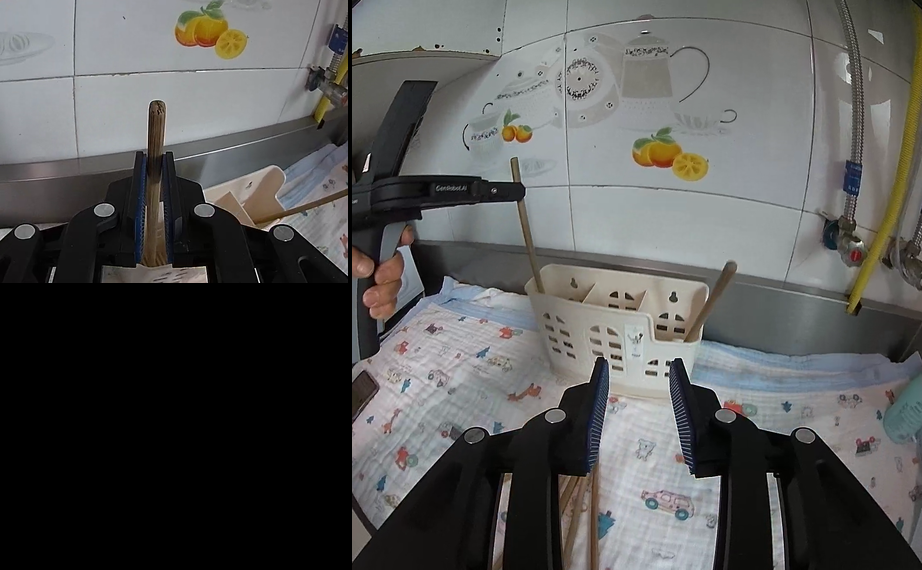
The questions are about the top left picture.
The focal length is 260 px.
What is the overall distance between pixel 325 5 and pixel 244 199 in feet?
1.012

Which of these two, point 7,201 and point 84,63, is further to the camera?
point 7,201

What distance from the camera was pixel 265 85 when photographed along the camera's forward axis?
1.160 feet

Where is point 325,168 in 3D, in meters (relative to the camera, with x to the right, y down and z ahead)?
(0.355, 0.077, 0.529)

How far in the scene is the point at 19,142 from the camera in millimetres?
249

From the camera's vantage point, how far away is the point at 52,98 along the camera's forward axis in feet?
0.764

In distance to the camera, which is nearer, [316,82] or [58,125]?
[58,125]

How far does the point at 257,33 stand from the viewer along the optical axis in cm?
28.4

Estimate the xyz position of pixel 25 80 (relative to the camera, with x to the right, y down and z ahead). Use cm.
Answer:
(-14.0, -5.3, 20.8)

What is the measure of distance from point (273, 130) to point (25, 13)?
394mm

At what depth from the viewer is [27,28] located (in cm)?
17.7

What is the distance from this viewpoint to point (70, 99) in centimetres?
24.2

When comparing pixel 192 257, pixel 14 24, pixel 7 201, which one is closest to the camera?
pixel 192 257

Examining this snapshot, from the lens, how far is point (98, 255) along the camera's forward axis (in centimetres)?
7.1

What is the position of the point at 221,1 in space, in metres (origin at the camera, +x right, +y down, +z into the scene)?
(0.052, -0.144, 0.236)

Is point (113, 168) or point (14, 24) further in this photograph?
point (113, 168)

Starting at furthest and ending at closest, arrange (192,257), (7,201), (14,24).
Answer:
(7,201) → (14,24) → (192,257)

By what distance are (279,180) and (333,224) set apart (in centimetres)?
23.8

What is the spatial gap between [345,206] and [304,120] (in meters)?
0.210

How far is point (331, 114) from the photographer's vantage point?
0.493 metres

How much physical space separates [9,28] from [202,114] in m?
0.248

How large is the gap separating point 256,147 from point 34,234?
1.217 ft

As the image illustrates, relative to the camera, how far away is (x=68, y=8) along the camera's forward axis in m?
0.182
